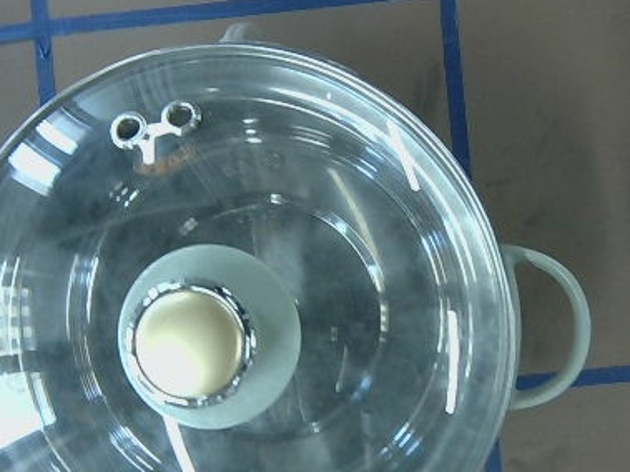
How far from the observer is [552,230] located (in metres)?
0.444

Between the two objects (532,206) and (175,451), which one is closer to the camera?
(175,451)

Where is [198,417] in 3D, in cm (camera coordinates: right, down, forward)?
(-4.3, 6.7, 28.5)

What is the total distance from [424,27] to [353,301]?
169 millimetres

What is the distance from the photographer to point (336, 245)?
0.416m

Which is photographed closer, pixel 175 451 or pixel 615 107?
pixel 175 451

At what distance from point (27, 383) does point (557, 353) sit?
285 mm

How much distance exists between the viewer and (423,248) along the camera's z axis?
36.3 centimetres

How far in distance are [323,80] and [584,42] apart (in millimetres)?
196

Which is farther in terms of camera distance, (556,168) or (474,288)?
(556,168)

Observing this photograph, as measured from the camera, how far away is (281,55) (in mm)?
334

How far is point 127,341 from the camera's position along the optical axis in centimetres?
27.9

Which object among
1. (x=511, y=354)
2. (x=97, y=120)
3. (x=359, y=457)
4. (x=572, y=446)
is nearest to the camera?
(x=511, y=354)

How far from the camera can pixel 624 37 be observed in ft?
1.452

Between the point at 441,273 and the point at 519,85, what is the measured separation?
0.509 feet

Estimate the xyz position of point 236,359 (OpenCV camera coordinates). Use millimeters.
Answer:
(-27, 43, 270)

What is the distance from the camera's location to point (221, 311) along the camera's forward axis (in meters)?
0.269

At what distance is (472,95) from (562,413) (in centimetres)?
19.6

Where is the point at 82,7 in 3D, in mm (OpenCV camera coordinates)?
(-136, -135, 479)

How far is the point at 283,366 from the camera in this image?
291 millimetres

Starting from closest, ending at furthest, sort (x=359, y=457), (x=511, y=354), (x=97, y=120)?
(x=511, y=354), (x=97, y=120), (x=359, y=457)

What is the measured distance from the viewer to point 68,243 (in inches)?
15.01

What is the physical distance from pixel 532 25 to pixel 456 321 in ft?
0.671
